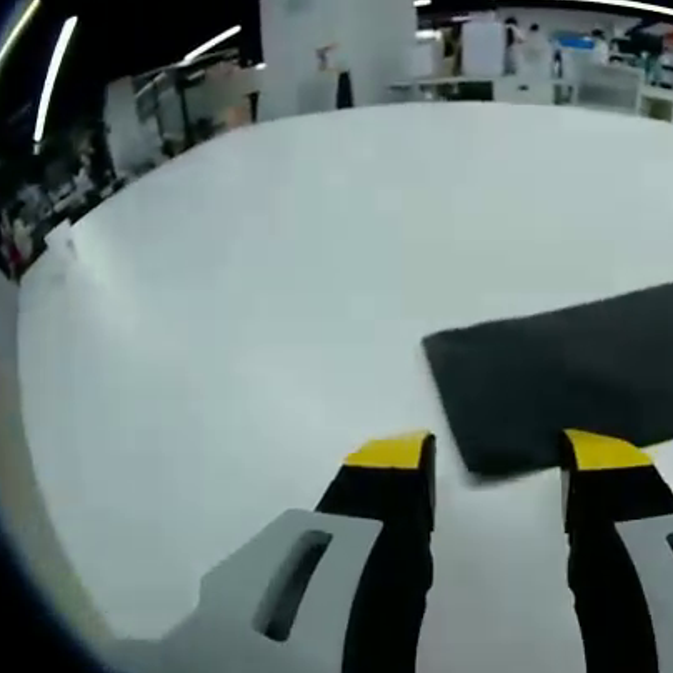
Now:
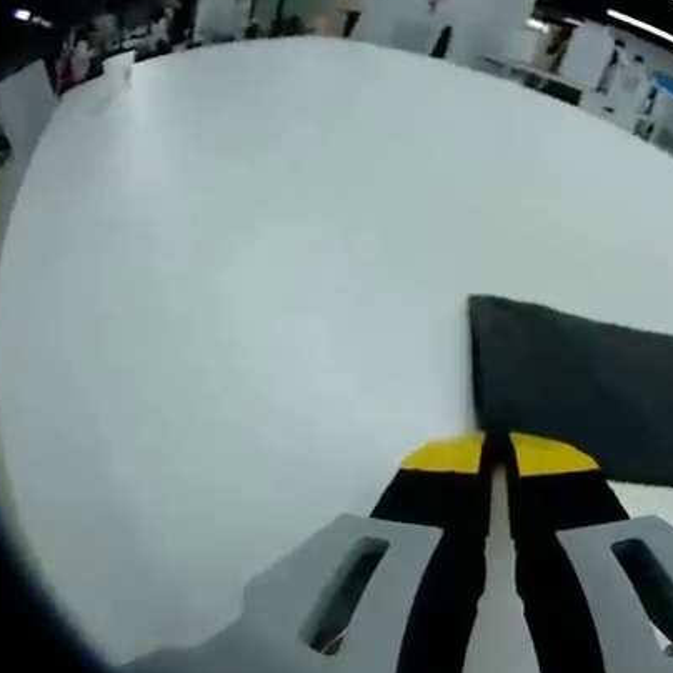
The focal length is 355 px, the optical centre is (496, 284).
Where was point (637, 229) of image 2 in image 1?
[575, 197]
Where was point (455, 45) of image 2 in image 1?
[358, 87]
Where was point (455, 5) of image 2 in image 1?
[344, 49]
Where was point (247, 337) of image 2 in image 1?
[256, 442]
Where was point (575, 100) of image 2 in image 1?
[488, 94]
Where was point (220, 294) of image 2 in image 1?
[221, 414]
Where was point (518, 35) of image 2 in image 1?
[414, 52]
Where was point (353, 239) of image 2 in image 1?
[314, 320]
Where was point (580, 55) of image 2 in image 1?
[477, 48]
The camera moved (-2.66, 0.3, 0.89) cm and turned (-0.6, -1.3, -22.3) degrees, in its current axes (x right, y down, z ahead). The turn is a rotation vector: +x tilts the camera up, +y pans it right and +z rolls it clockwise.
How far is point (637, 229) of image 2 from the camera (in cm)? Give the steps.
Same point in image 1: (575, 197)
Lens distortion: too large to triangulate
Depth ≈ 35.1 cm
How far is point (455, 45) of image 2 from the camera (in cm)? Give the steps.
Same point in image 1: (358, 87)
Lens distortion: too large to triangulate
Depth ≈ 216.7 cm
